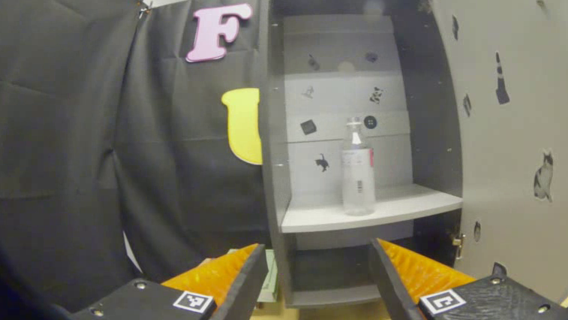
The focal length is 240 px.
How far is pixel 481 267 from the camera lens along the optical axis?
0.285 meters

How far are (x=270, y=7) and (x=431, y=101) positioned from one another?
45.6 centimetres

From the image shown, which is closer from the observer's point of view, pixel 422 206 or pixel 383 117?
pixel 422 206

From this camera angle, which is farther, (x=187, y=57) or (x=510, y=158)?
(x=187, y=57)

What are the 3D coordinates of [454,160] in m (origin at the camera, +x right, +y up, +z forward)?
(0.356, -0.014, 0.415)

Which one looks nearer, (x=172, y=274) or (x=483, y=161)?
(x=483, y=161)

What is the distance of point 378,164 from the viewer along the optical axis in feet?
2.224

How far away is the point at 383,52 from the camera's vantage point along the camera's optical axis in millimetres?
662

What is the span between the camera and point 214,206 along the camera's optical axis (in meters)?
0.918

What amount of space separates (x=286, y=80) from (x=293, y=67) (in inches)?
1.99

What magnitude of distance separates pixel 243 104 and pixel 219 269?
847 millimetres

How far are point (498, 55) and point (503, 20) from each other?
2.58 inches

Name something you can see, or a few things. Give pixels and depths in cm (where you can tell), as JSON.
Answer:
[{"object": "shelf", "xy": [372, 209], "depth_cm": 43.8}, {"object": "grey cabinet", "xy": [274, 101]}, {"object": "clear bottle", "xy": [358, 168]}, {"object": "cabinet door", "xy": [515, 108], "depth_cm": 20.9}]

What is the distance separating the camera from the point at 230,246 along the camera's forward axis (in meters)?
0.932

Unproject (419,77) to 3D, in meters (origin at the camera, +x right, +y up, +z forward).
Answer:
(0.360, 0.243, 0.532)

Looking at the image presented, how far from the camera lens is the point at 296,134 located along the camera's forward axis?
703 millimetres

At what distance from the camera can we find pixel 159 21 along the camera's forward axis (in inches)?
36.47

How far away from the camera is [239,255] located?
0.142 m
